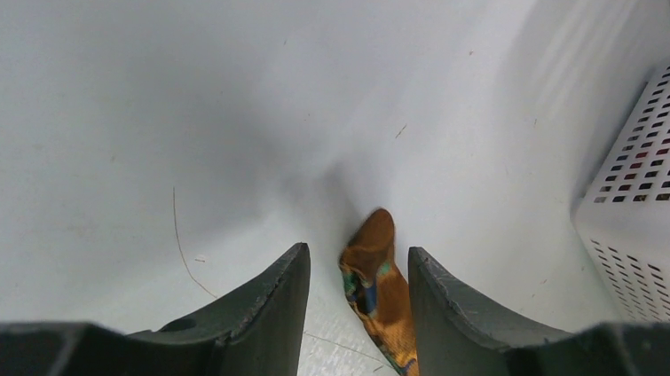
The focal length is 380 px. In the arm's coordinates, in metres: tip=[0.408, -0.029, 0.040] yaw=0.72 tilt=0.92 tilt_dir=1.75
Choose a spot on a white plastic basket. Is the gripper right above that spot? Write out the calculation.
White plastic basket: at (656, 213)
Spot straight below the gripper: (317, 240)
Gap right in the image ≈ 0.202 m
Gap up in the image ≈ 0.003 m
Image right, in the arm's axes = (cos(yaw), sin(yaw)) = (cos(0.72), sin(0.72)) = (0.752, 0.659)
Image up, in the arm's axes = (-sin(yaw), cos(yaw)) = (-0.659, 0.752)
Move = gap right × image right + gap up × image up = 0.202 × (0.752, 0.659) + 0.003 × (-0.659, 0.752) = (0.150, 0.135) m
New position = tip + move = (0.408, -0.029) + (0.150, 0.135) = (0.558, 0.106) m
Distance to move = √(0.150² + 0.135²) = 0.202 m
Lined up (within 0.02 m)? 0.202 ≥ 0.02, so no
